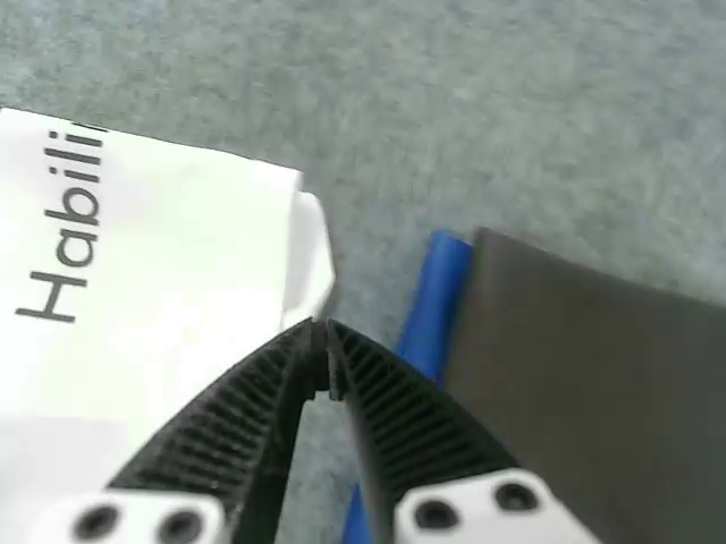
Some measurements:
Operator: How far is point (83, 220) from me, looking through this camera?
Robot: 187 mm
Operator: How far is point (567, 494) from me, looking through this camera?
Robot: 205 mm
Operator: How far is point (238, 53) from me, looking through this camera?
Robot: 211 mm
